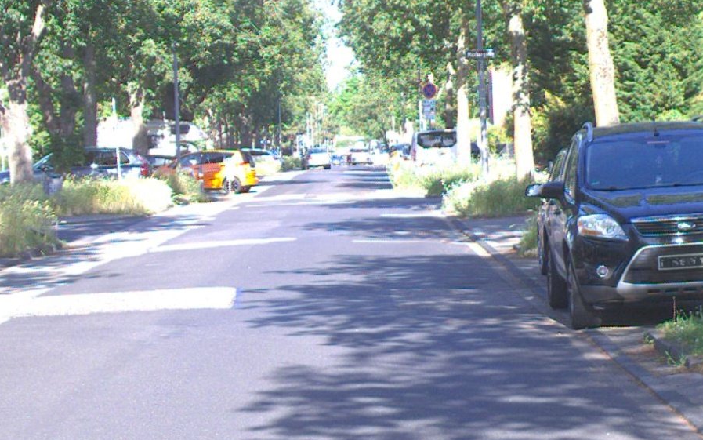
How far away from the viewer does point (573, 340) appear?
20.6 meters

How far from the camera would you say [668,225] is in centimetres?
2143

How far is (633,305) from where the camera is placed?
21.7 m

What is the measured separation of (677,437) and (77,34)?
54.5 meters

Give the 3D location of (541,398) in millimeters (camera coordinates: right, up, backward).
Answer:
(1127, -1050, -15892)

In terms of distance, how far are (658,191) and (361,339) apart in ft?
10.1

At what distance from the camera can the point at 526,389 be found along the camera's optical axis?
660 inches

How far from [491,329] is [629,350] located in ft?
7.24

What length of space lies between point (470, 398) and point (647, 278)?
18.4 feet

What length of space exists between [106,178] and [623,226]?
44.1 meters

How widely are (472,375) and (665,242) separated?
13.6 ft

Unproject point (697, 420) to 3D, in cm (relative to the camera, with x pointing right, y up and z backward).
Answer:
(191, -109, -1476)

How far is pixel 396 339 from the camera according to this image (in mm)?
20471

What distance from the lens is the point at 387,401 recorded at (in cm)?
1588

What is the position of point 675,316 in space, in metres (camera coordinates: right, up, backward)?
(2.77, -0.82, -22.97)

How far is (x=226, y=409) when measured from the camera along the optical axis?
50.3ft

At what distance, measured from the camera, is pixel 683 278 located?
70.7ft

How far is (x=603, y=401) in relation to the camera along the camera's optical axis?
15.7 metres
